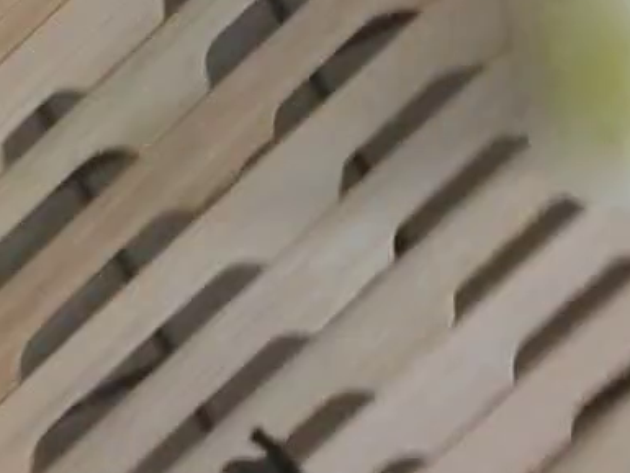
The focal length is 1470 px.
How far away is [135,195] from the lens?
230 millimetres

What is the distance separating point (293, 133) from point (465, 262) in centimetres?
3.3

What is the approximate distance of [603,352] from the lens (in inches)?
9.26

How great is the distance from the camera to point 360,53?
0.768 feet

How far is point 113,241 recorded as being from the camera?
22.9cm

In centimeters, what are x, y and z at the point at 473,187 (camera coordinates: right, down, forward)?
(2.4, -0.8, 23.4)

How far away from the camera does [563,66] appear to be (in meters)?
0.218

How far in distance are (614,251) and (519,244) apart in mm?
14

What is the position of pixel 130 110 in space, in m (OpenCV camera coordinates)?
(-0.029, -0.020, 0.230)

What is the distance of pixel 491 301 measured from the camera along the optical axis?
0.234 meters

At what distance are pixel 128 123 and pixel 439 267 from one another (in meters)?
0.053

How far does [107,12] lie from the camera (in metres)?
0.230

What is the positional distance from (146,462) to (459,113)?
0.073 meters

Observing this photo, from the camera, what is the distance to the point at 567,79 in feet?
0.714

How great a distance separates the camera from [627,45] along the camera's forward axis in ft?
0.700

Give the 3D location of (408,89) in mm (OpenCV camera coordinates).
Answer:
(14, -23, 234)

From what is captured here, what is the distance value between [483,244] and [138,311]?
0.179ft
